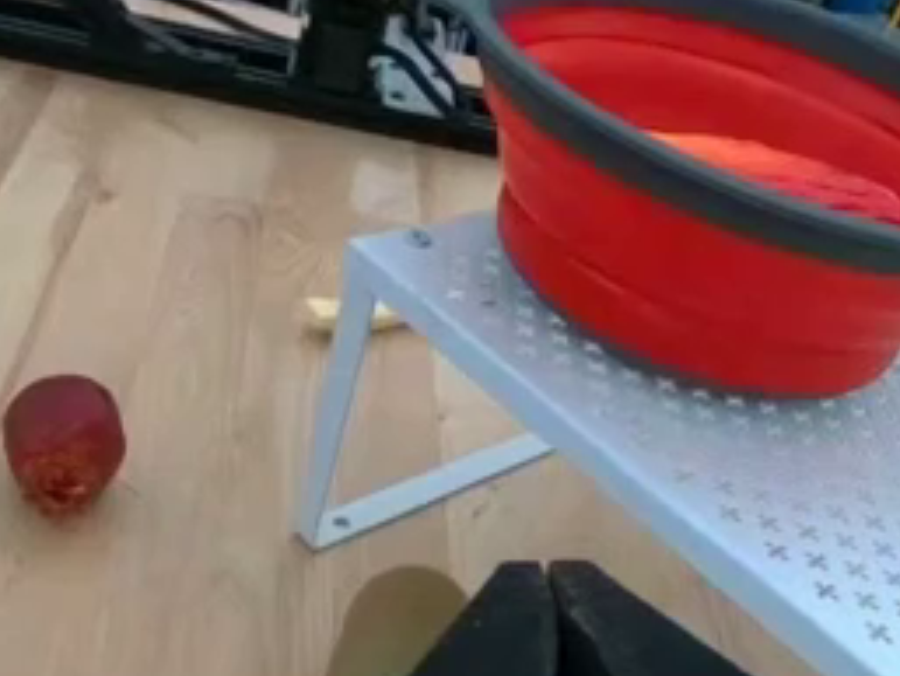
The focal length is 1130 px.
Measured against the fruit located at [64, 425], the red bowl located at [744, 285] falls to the right in the image.
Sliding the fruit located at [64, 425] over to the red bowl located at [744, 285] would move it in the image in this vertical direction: up.
